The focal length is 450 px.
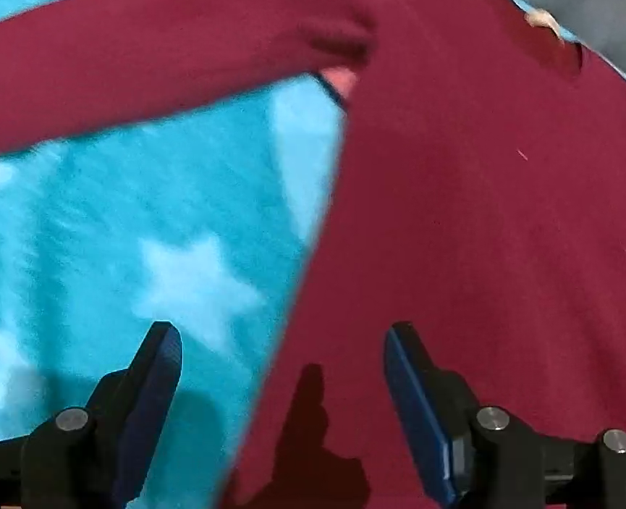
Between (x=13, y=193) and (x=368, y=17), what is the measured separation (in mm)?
227

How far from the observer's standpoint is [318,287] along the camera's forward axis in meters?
0.197

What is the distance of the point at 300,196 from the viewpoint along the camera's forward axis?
22.0cm

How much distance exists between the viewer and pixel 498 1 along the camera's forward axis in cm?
34.0

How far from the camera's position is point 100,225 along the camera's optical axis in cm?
18.7

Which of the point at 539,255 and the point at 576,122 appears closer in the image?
the point at 539,255

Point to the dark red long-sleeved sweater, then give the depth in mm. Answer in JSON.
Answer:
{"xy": [488, 249], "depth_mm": 221}

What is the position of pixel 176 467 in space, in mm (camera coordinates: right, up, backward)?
(-53, -87, -159)

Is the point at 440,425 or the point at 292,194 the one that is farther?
the point at 292,194

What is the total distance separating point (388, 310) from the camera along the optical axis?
197 millimetres

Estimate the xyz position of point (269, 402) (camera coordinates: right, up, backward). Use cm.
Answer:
(-1.7, -6.1, -17.6)

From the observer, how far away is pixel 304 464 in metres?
0.166

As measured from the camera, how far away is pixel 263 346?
0.616 ft

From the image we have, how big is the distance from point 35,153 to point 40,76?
0.051m

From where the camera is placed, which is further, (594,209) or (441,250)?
(594,209)

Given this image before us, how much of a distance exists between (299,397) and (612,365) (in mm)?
191

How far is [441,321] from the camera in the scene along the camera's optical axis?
200 mm

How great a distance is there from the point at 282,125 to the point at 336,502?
18.6cm
